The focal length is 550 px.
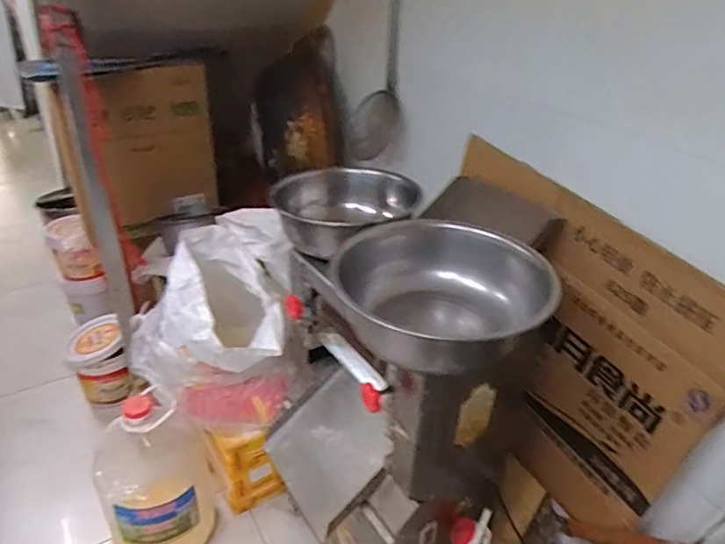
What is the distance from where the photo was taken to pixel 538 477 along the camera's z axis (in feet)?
4.203

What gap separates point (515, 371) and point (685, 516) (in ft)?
1.374

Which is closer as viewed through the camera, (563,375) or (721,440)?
(721,440)

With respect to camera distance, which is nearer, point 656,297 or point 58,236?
point 656,297

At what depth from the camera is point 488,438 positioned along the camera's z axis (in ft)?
4.370

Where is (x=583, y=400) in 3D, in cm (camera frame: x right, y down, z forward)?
(46.9, 27.3, 116.2)

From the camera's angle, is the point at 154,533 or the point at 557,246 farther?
the point at 154,533

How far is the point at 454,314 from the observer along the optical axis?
1028mm

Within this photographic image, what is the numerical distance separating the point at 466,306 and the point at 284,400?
2.009ft

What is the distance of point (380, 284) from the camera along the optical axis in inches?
40.69

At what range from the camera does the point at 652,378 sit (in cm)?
100.0

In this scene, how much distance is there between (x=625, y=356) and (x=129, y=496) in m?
1.159

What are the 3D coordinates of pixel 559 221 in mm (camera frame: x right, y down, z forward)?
(398, -102, 1105)

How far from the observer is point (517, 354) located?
1.237 metres

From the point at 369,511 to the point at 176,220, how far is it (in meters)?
1.039

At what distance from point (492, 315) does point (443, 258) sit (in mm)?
140

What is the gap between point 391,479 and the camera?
1.146 m

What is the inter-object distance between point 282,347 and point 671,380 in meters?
0.815

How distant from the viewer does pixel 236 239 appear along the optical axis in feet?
4.643

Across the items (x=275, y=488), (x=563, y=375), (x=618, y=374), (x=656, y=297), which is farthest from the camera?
(x=275, y=488)

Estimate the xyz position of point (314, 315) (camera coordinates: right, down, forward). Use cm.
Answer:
(-10.8, 9.8, 123.1)

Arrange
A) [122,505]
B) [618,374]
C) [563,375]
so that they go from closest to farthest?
[618,374], [563,375], [122,505]

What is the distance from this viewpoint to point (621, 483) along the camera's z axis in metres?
1.121
